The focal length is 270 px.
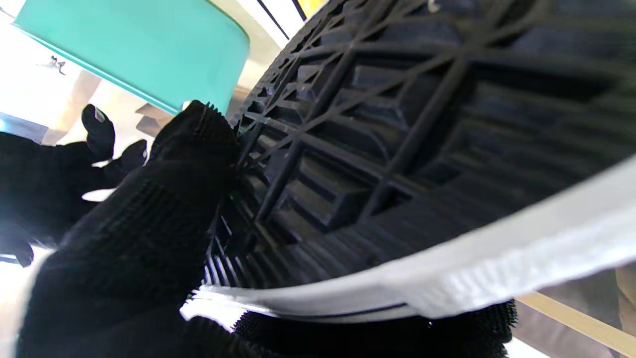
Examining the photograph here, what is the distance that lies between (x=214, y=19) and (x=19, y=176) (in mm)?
273

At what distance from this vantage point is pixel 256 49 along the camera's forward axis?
446 millimetres

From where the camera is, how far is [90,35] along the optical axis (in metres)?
0.290

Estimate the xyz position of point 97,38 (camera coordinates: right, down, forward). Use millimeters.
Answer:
(-233, -166, 293)

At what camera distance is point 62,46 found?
0.916ft

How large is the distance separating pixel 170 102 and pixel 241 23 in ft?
0.505

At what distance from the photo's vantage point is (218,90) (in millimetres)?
378

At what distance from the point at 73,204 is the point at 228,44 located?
0.267 m

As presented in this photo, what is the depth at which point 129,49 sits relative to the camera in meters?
0.308

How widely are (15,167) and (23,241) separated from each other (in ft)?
0.191

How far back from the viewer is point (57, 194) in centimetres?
21.9

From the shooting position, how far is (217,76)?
371mm

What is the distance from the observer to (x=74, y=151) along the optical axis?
0.752ft

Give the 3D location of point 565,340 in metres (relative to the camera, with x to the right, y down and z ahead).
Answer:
(0.343, 0.202, 0.358)

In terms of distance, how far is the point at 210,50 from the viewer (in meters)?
0.355

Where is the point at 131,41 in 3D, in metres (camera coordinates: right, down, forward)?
(-0.205, -0.170, 0.309)
